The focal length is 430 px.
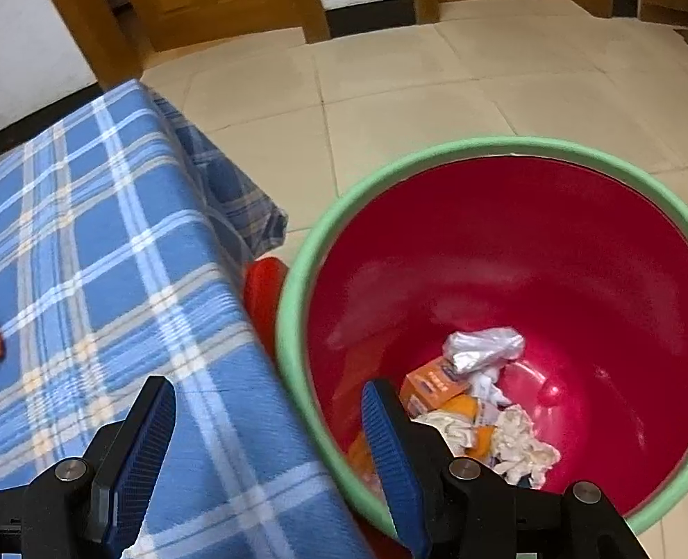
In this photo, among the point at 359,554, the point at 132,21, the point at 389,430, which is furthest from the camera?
the point at 132,21

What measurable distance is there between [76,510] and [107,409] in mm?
111

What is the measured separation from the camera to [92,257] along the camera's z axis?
0.212m

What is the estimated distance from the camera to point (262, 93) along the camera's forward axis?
4.358 ft

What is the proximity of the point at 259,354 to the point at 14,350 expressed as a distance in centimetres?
14.8

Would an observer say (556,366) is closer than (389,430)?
No

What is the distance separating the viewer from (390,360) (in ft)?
1.246

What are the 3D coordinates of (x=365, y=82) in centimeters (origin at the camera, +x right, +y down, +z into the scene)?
(8.5, -62.0, 126.3)

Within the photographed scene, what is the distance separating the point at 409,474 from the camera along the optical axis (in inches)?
3.13

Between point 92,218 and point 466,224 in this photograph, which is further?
point 466,224

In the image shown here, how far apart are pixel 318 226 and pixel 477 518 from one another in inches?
7.32

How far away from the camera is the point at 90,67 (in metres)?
1.399

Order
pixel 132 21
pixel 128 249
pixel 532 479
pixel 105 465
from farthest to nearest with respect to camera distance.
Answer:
pixel 132 21, pixel 532 479, pixel 128 249, pixel 105 465

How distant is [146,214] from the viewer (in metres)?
0.224

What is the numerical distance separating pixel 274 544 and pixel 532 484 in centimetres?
29.4

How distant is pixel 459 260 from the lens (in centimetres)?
33.1

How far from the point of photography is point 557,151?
0.784 ft

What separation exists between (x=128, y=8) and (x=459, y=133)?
186.9 cm

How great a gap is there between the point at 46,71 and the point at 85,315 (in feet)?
6.067

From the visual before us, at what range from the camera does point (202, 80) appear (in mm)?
1476

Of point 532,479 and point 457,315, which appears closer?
point 532,479

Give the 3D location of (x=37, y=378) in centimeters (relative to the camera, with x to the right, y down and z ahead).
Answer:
(-15.1, 5.1, 17.1)

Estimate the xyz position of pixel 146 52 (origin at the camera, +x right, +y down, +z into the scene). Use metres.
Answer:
(-0.963, -1.170, 1.795)
